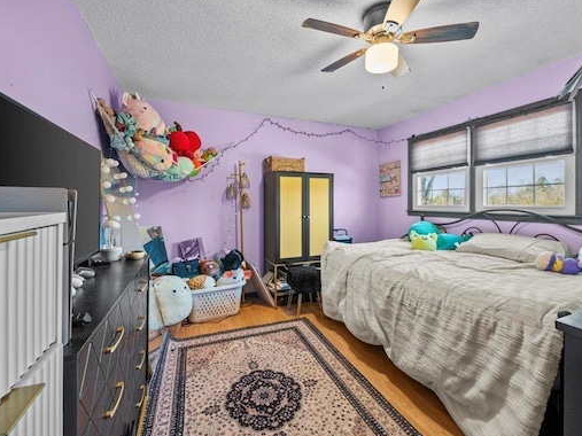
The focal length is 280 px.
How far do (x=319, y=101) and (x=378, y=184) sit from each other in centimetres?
182

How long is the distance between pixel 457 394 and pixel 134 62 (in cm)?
329

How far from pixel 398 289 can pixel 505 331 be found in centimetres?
71

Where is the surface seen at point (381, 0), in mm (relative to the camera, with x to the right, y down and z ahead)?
(541, -1291, 1632)

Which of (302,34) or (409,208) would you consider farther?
(409,208)

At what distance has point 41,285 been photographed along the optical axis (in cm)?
55

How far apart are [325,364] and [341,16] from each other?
8.03ft

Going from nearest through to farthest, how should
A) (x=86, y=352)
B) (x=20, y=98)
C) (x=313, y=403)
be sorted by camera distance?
(x=86, y=352)
(x=20, y=98)
(x=313, y=403)

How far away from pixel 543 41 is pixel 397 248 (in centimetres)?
200

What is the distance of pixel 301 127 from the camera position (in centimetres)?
399

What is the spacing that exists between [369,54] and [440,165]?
2.21 m

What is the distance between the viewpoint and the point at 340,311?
265 cm

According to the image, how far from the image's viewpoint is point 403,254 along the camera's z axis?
259 cm

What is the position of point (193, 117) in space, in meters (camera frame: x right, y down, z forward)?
(-1.16, -1.21, 3.41)

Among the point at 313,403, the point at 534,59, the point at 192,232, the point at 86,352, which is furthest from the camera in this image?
the point at 192,232

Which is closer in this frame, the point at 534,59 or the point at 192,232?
the point at 534,59

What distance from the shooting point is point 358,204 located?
4.41 metres

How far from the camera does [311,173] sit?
11.8ft

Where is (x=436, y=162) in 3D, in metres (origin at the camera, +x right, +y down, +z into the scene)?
(1.87, -0.71, 3.54)

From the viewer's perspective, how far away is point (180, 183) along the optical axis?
3.42 metres

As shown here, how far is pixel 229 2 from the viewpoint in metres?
1.69

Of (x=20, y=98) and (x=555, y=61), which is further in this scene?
(x=555, y=61)

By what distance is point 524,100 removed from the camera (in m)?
2.60
